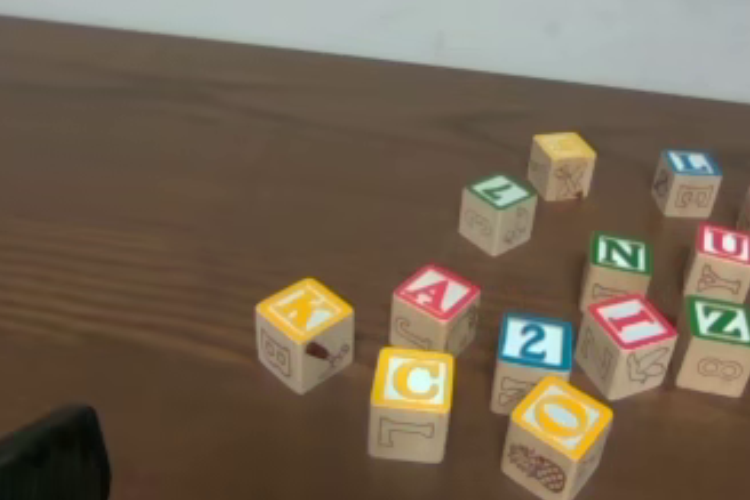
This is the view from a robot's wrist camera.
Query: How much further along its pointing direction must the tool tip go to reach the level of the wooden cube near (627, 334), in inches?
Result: 7.2 inches
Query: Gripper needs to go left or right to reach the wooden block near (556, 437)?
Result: right
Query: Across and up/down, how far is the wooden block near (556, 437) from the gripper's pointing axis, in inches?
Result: 1.4 inches to the right, 4.9 inches down
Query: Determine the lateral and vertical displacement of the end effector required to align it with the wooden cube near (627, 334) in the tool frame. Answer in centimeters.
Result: 7.2 centimeters to the right, 12.2 centimeters down
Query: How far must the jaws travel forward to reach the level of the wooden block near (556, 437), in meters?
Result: 0.128 meters
